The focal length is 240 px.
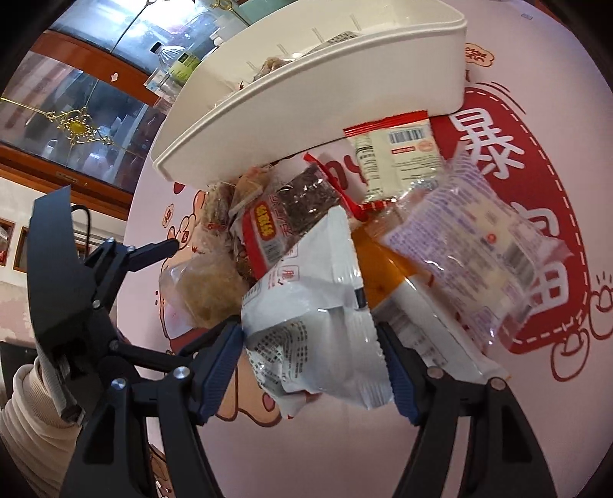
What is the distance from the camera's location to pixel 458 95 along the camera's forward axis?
110 mm

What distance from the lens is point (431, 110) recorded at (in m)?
0.13

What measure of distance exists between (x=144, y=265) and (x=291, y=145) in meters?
0.17

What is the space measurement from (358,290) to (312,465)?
0.16 m

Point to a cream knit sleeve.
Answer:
[27, 421]

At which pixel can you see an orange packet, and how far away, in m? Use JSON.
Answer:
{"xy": [377, 264], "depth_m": 0.125}

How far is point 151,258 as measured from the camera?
0.588 ft

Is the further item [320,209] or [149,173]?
[149,173]

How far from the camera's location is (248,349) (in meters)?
0.11

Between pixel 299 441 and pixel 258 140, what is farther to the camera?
pixel 258 140

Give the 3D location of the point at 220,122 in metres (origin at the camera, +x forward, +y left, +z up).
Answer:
(0.146, 0.066, 0.107)

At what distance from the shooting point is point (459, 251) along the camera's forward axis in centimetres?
9.2

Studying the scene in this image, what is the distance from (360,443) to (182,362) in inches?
5.16

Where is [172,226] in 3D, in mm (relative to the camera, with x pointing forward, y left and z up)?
(302, 198, 55)

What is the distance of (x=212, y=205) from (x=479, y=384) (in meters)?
0.23

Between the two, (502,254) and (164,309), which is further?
(164,309)

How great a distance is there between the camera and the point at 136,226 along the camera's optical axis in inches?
16.24

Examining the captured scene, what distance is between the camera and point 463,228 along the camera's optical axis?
9.0 cm

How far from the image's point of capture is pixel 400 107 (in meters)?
0.13

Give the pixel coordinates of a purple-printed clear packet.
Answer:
(471, 238)
